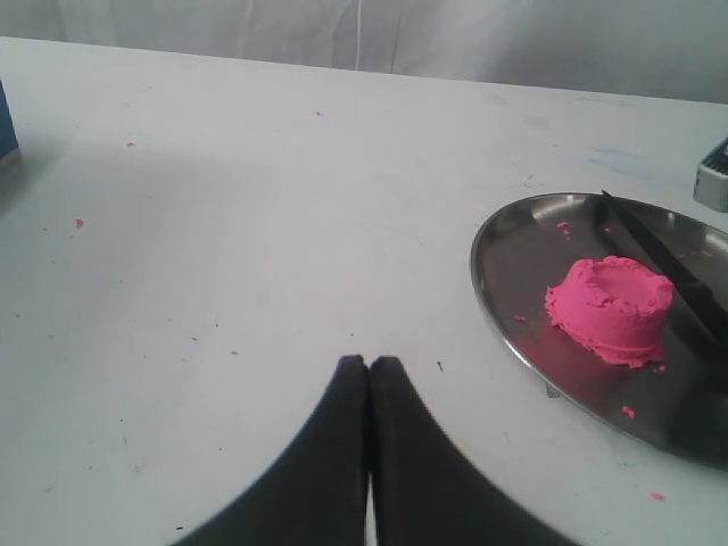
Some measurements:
Prompt: Hit the pink dough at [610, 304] from its right side, as seen in the image: would it move toward the picture's middle?
Response: yes

Prompt: To hold on to the pink dough for as long as possible while panning, which way should the camera go, left or right?
Response: right

